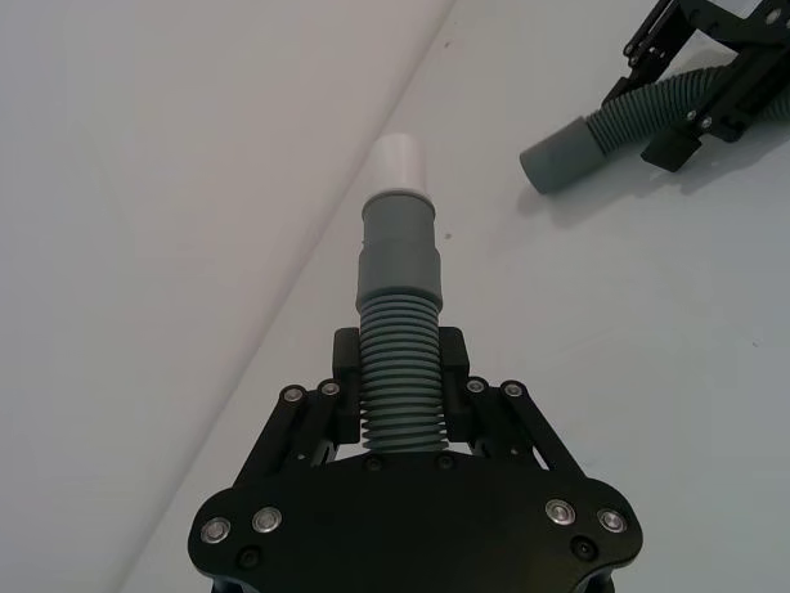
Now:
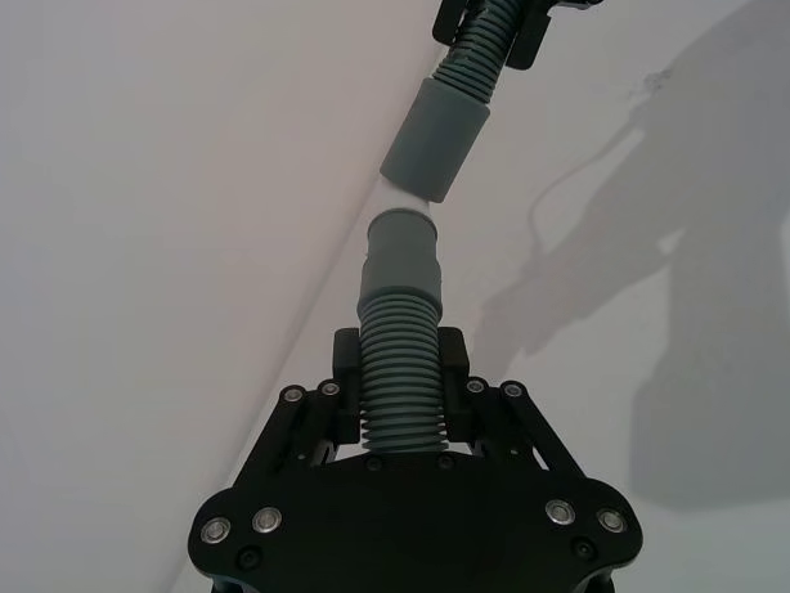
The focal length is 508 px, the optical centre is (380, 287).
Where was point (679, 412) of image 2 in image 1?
[697, 387]
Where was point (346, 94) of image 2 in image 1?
[358, 31]
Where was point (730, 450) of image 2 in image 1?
[747, 429]
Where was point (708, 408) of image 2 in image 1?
[727, 385]
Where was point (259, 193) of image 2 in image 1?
[261, 131]
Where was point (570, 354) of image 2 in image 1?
[583, 320]
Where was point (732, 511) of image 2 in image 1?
[745, 490]
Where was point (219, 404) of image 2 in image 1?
[211, 347]
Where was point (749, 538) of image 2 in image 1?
[760, 518]
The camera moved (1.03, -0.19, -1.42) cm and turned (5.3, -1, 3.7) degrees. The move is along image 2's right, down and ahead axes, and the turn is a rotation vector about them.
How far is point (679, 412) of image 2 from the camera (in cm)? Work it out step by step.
In image 1: (697, 387)
Lens distortion: small
With the camera's turn undone = (697, 387) rotated by (-5.3, 1, -3.7) degrees = (724, 416)
Parallax in x = 724 − 679 = 45 px
Pixels from centre = 724 − 380 = 344 px
Depth = (focal length × move right − pixels from centre × move ahead) / parallax = (508 × 1.03 − 344 × (-1.42)) / 45 = (523.24 − (-488.48)) / 45 = 1011.72 / 45 = 22.5 cm
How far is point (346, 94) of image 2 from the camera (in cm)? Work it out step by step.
In image 1: (358, 31)
Lens distortion: small
With the camera's turn undone = (358, 31) rotated by (-5.3, 1, -3.7) degrees = (353, 89)
Parallax in x = 353 − 346 = 7 px, too small to triangulate
Depth by eye ≈ 66.8 cm
